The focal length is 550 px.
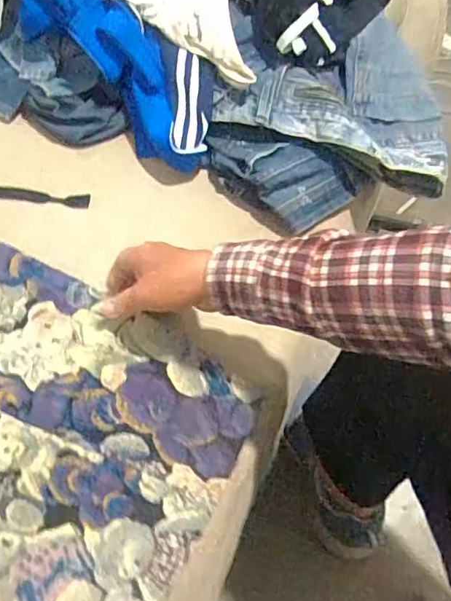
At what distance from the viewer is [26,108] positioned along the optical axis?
755 mm

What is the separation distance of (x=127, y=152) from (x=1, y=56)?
293 millimetres

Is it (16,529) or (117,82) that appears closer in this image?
(16,529)

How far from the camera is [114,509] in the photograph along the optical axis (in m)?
0.495

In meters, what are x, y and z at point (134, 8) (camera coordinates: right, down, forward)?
(-0.117, -0.379, 0.677)

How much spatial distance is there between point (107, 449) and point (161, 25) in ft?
1.712

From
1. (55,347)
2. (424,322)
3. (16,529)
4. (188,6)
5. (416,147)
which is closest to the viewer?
(424,322)

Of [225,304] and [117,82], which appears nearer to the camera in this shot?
[225,304]

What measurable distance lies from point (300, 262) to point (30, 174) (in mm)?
458

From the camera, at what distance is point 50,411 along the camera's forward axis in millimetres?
510

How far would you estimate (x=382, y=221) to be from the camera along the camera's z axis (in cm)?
120.3

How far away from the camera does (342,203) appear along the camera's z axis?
723 mm

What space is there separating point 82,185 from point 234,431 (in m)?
0.384

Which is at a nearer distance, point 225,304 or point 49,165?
point 225,304

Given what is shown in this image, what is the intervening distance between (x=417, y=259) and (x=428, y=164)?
0.376 metres

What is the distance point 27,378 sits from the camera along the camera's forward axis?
0.520m

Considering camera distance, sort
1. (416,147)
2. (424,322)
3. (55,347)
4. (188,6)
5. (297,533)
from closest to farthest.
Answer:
1. (424,322)
2. (55,347)
3. (188,6)
4. (416,147)
5. (297,533)

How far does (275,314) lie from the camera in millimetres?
462

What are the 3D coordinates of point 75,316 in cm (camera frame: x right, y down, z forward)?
(-15.7, 1.6, 56.7)

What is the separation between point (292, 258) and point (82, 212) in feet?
1.194

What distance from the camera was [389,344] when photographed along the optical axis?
0.418 metres

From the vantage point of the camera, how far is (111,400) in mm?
533

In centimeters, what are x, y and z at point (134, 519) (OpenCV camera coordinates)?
(-8.0, 18.9, 49.1)
